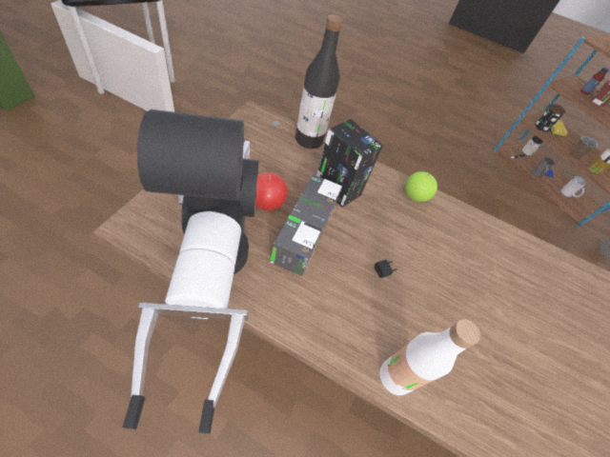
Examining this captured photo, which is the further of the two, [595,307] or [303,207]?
[595,307]

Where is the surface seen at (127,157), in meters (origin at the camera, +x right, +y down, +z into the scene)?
(-0.841, -0.336, 1.651)

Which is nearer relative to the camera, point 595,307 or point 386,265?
point 386,265

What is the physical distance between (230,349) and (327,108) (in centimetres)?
61.0

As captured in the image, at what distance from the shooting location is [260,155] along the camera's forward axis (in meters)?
0.856

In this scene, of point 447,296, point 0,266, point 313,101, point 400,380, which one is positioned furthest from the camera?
point 0,266

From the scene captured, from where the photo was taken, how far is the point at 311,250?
63.6cm

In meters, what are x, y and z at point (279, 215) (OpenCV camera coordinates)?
(-0.055, -0.028, 0.760)

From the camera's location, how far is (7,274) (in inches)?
49.24

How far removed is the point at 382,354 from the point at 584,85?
202.7 cm

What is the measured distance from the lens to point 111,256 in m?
1.352

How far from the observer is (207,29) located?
2.422m

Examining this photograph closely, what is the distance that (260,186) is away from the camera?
0.707m

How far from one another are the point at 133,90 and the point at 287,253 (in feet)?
5.277

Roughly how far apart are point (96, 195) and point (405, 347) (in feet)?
4.826

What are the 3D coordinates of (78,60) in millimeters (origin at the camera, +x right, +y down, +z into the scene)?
(-1186, -881, 1828)

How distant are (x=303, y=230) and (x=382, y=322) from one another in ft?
0.744

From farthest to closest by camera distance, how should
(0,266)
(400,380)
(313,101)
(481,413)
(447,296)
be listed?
(0,266)
(313,101)
(447,296)
(481,413)
(400,380)

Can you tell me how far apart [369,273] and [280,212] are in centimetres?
23.0

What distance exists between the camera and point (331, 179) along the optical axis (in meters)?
0.780

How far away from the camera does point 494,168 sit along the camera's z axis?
2.042m

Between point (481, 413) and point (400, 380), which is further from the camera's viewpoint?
point (481, 413)

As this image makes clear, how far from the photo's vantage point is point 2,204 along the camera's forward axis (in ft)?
4.619
